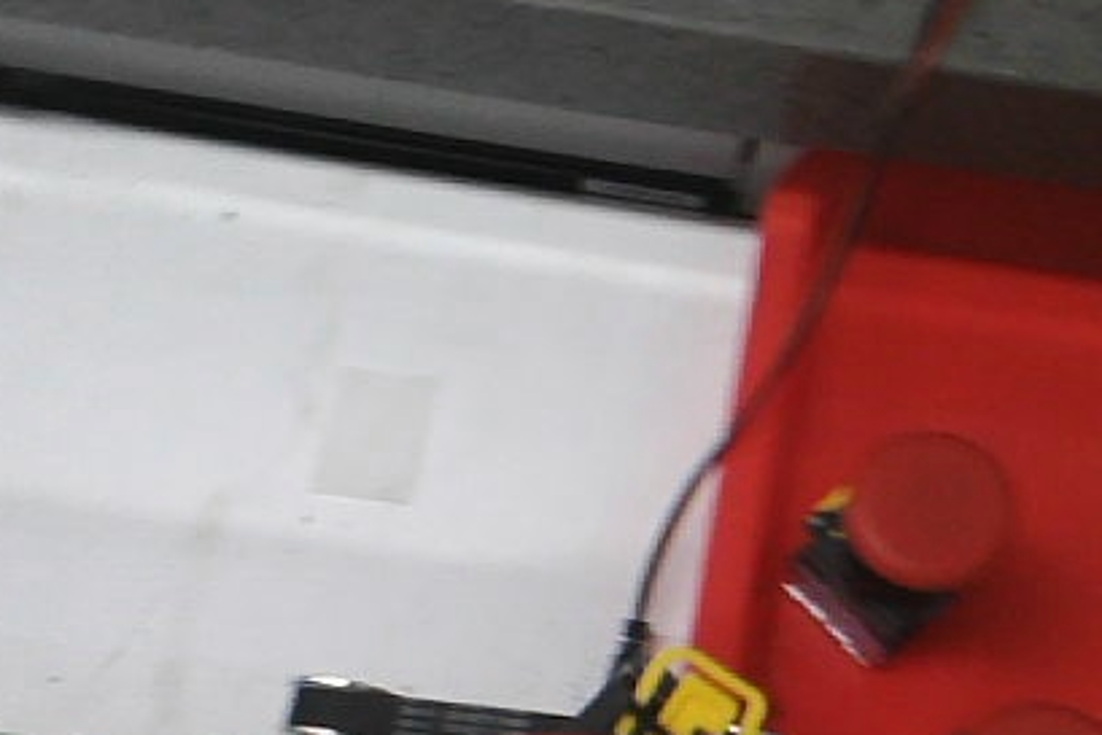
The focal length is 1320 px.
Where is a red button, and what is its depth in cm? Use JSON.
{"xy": [928, 512], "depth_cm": 29.5}
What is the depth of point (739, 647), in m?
0.335
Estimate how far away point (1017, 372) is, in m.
0.390
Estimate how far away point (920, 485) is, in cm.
29.7
